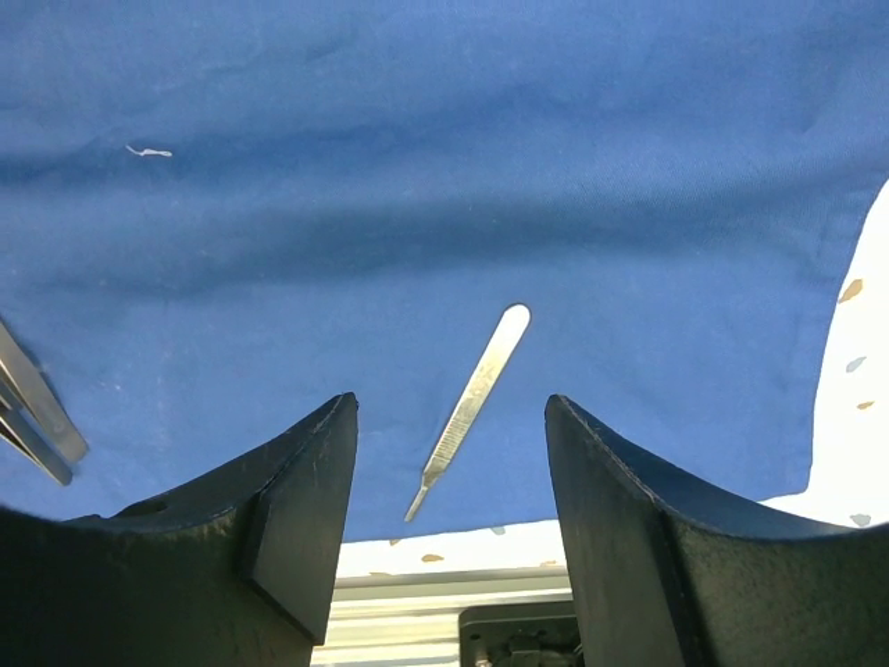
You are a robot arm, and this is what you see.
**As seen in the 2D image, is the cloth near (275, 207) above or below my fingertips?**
above

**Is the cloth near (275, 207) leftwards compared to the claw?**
yep

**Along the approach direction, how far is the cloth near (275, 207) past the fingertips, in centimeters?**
about 6.7 centimeters

